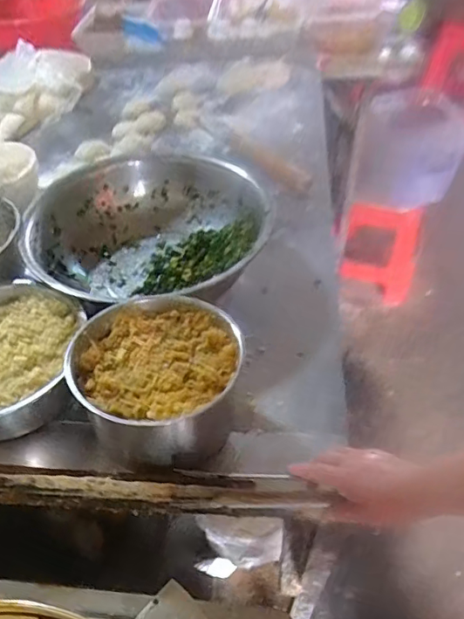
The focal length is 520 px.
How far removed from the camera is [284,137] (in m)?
1.317

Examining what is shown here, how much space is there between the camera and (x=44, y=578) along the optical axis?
4.116ft

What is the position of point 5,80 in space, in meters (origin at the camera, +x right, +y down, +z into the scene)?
(-0.569, -0.532, 1.432)

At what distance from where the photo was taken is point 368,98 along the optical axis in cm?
178.5

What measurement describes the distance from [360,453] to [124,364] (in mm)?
308

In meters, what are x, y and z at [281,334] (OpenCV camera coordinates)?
(0.071, 0.049, 0.804)

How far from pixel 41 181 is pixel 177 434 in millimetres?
743

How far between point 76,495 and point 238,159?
0.839m

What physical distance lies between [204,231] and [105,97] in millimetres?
763

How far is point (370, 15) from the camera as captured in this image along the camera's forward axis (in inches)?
66.77

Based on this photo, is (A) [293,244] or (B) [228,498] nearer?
(B) [228,498]

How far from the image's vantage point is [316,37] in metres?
1.669

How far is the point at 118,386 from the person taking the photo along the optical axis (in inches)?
24.85

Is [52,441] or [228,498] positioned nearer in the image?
[228,498]

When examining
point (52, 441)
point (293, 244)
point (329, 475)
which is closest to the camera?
point (329, 475)

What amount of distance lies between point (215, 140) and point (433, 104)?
1012 mm

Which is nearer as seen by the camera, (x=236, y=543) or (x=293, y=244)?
(x=293, y=244)

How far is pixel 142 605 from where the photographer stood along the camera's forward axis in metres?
0.559

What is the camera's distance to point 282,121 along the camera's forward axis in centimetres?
130.9

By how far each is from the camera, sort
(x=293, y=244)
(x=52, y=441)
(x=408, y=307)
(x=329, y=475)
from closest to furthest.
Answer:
(x=329, y=475), (x=52, y=441), (x=293, y=244), (x=408, y=307)

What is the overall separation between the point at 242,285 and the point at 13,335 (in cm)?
37.0

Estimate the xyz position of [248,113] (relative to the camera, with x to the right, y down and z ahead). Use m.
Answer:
(0.028, -0.440, 1.438)

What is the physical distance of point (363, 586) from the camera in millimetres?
1220
